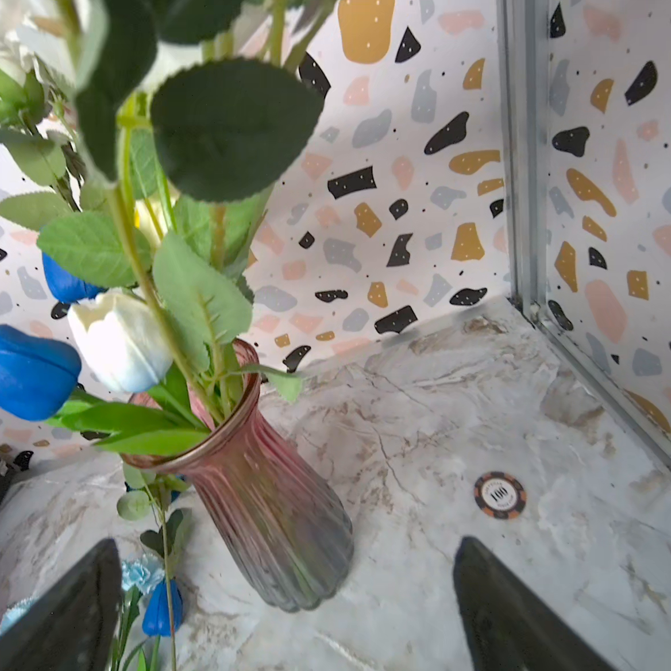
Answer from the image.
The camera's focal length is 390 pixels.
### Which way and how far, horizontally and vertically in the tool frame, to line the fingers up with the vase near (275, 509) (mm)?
left by 11 mm, down by 129 mm

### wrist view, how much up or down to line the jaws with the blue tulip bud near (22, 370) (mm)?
up by 5 mm

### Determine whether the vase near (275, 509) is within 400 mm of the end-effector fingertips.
yes

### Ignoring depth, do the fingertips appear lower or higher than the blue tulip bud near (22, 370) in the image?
lower

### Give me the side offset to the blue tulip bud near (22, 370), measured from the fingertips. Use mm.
left by 112 mm

